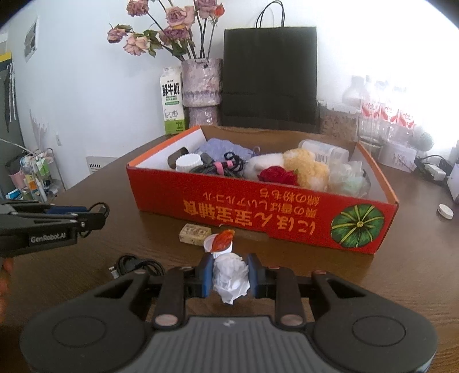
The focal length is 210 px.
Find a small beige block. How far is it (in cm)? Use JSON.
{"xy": [195, 234], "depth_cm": 23.4}
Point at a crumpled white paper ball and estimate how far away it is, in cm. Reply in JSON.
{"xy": [231, 277], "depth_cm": 12.0}
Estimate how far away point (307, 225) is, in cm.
21.3
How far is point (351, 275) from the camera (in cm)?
18.5
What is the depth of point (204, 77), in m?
0.515
